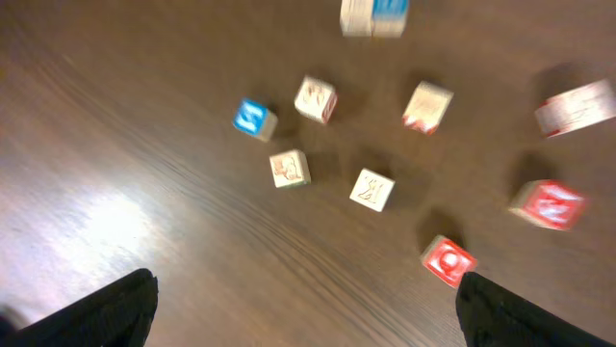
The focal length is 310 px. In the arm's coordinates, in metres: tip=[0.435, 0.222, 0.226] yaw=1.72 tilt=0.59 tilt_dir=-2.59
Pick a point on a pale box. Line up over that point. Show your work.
Pale box: pixel (372, 187)
Where the gripper would land: (364, 231)
Error right in the image ≈ 0.011 m
Error up in the image ≈ 0.044 m
Image right, in the arm's axes = (cos(yaw), sin(yaw)) = (cos(1.72), sin(1.72)) = (-0.149, 0.989)
Image up, in the arm's axes = (-sin(yaw), cos(yaw)) = (-0.989, -0.149)
Move = error right * image right + error up * image up = 0.011 * (-0.149, 0.989) + 0.044 * (-0.989, -0.149) = (-0.045, 0.004) m
Goal = tip + move = (0.435, 0.222) + (-0.045, 0.004) = (0.390, 0.226) m
Distance to move = sqrt((-0.045)^2 + 0.004^2) = 0.045 m
Already lined up (within 0.02 m)? 0.045 >= 0.02, so no
